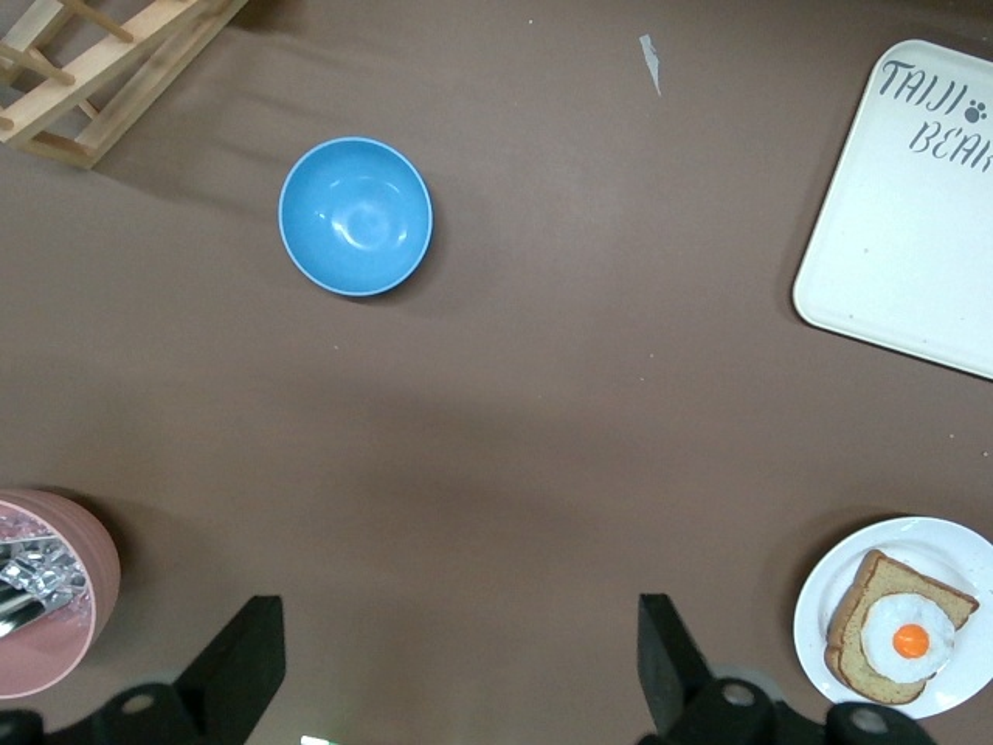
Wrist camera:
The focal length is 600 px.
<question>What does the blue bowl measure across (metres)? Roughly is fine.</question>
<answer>0.13 m</answer>
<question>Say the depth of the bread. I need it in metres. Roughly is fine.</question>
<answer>0.57 m</answer>
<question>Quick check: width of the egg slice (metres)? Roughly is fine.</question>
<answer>0.08 m</answer>
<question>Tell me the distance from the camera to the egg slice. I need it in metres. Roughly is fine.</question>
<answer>0.58 m</answer>
